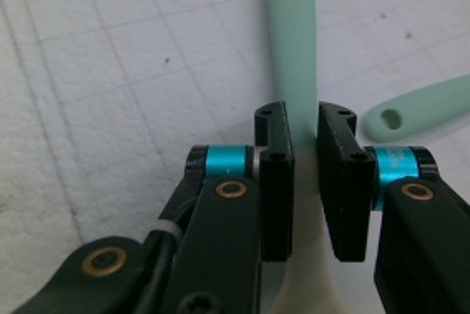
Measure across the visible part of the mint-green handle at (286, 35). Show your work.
Physical size ≈ 1.6 cm
Edges: (270, 37), (316, 34)
Apparent size = sqrt((316 - 270)^2 + (37 - 34)^2) = 46 px
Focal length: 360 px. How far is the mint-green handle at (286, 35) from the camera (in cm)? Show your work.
Depth = focal length * physical size / apparent size = 360 * 1.6 / 46 = 12.5 cm
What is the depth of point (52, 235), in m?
0.089
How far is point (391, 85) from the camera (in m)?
0.141
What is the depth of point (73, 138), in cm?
10.1
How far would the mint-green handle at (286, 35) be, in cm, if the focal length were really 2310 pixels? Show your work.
Depth = focal length * physical size / apparent size = 2310 * 1.6 / 46 = 80.3 cm
